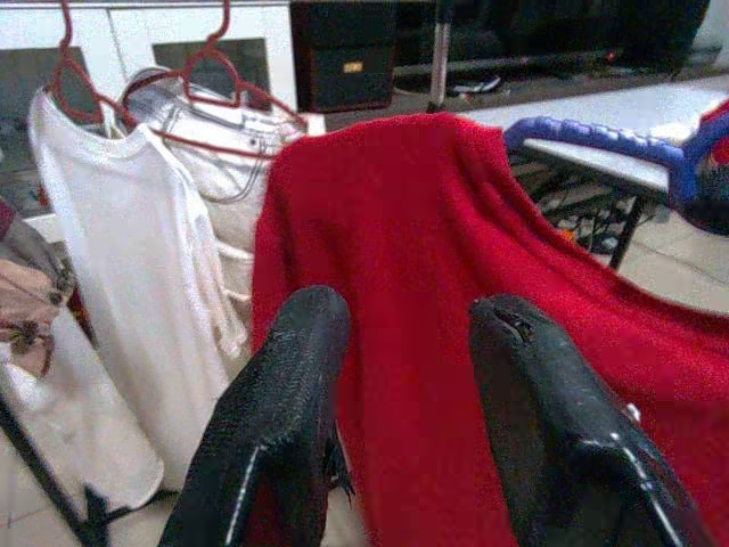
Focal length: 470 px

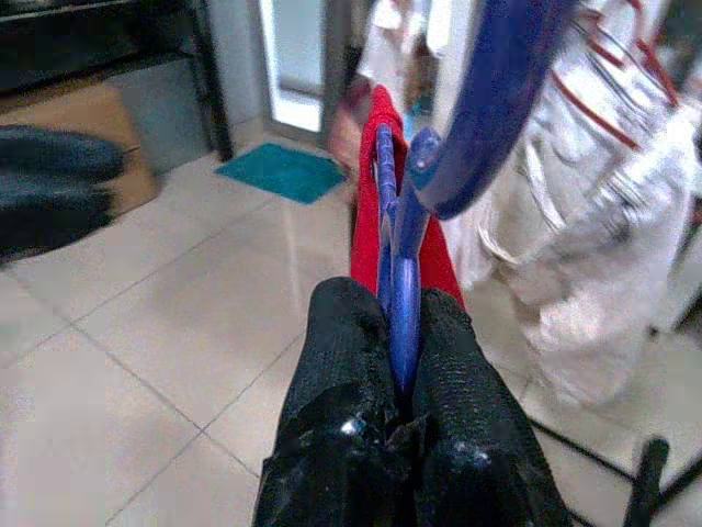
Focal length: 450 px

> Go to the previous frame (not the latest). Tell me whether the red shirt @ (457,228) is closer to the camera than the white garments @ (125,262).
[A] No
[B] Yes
[B] Yes
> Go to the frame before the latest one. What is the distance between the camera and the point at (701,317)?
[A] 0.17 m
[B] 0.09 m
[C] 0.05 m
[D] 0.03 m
[A] 0.17 m
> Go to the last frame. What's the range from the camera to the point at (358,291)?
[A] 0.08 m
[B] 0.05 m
[A] 0.08 m
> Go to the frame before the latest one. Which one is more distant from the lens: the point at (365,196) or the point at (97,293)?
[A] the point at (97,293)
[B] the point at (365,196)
[A] the point at (97,293)
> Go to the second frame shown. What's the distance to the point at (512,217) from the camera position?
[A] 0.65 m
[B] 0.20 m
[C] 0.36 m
[A] 0.65 m
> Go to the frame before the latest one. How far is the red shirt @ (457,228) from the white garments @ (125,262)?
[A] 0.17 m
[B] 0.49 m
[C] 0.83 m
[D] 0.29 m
[B] 0.49 m
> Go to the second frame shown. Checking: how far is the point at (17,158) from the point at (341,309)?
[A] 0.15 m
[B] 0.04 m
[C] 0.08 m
[A] 0.15 m
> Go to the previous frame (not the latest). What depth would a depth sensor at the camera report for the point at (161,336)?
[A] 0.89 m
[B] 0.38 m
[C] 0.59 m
[C] 0.59 m
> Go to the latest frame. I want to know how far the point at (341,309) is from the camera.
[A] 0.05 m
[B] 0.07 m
[B] 0.07 m
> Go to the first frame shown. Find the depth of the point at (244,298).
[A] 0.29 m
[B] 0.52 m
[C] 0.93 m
[B] 0.52 m
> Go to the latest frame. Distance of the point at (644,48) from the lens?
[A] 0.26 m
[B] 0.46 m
[B] 0.46 m
